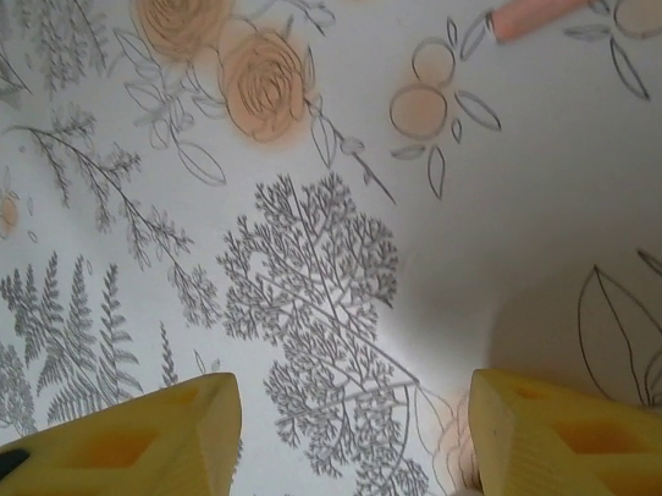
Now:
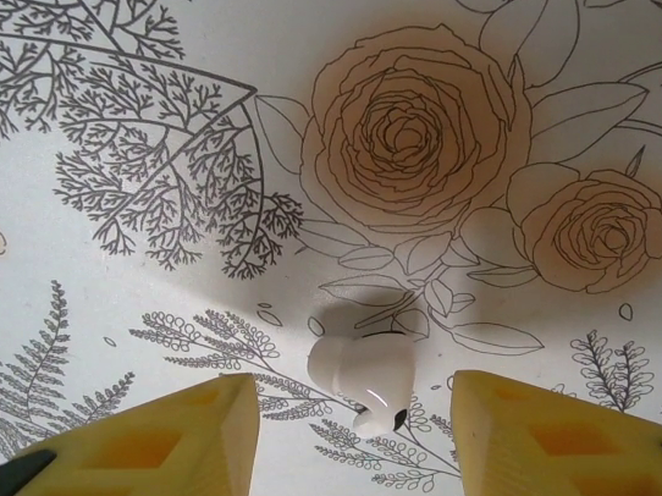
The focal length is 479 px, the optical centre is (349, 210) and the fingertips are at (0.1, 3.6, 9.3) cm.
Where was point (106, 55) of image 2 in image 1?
[327, 318]
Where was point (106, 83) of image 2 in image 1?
[321, 334]
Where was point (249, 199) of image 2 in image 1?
[390, 455]
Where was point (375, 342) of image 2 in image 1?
out of view
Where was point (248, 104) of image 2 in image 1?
[410, 389]
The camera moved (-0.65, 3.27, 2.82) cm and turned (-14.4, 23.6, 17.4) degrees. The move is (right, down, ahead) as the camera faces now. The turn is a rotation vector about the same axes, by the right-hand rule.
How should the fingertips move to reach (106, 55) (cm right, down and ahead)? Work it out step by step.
Match in image 1: (327, 318)
Lens distortion: small
With the camera's turn undone = (327, 318) rotated by (14.4, -23.6, -17.4) degrees = (138, 234)
Disparity in y = 234 - 55 = 179 px
Pixels from centre = 234 - 210 = 24 px
Depth = (focal length × move down - pixels from centre × move ahead) / disparity = (479 × 3.27 - 24 × 2.82) / 179 = (1566.33 - 67.68) / 179 = 1498.65 / 179 = 8.4 cm
Right of the camera = (x - centre x) × depth / focal length = (106 - 349) × 8.4 / 479 = -4.3 cm
Down from the camera = (y - centre y) × depth / focal length = (55 - 210) × 8.4 / 479 = -2.7 cm
From the fingertips = (right, down, depth) - fingertips = (-4.3, -2.7, 8.4) - (0.1, 3.6, 9.3) = (-4.4, -6.3, -0.9) cm
If I closed now, would that point be between the fingertips? no
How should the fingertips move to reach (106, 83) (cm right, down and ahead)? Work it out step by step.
Match in image 1: (321, 334)
Lens distortion: small
With the camera's turn undone = (321, 334) rotated by (14.4, -23.6, -17.4) degrees = (137, 252)
Disparity in y = 252 - 83 = 169 px
Pixels from centre = 252 - 210 = 42 px
Depth = (focal length × move down - pixels from centre × move ahead) / disparity = (479 × 3.27 - 42 × 2.82) / 169 = (1566.33 - 118.44) / 169 = 1447.89 / 169 = 8.6 cm
Right of the camera = (x - centre x) × depth / focal length = (106 - 349) × 8.6 / 479 = -4.4 cm
Down from the camera = (y - centre y) × depth / focal length = (83 - 210) × 8.6 / 479 = -2.3 cm
From the fingertips = (right, down, depth) - fingertips = (-4.4, -2.3, 8.6) - (0.1, 3.6, 9.3) = (-4.5, -5.9, -0.7) cm
If I closed now, would that point be between the fingertips? no
